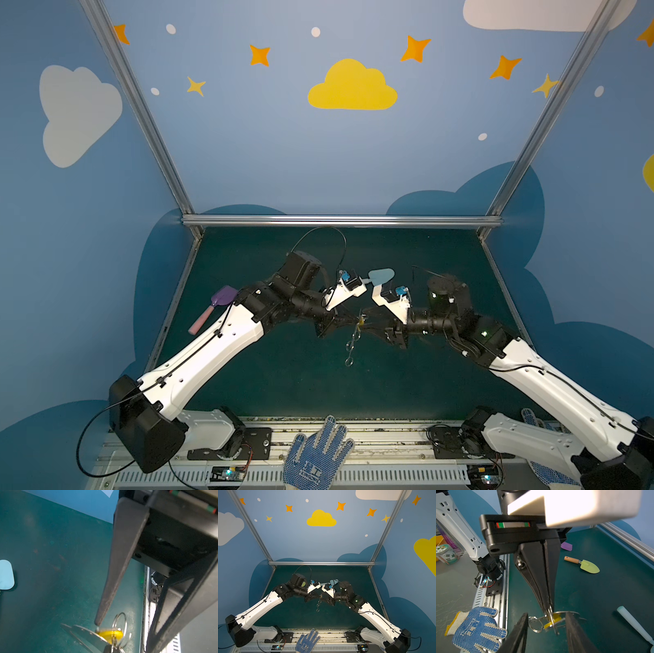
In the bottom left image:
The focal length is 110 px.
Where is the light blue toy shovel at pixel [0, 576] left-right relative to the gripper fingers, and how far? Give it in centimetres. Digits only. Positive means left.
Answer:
31.9
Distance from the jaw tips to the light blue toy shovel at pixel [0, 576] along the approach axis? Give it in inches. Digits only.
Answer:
10.1
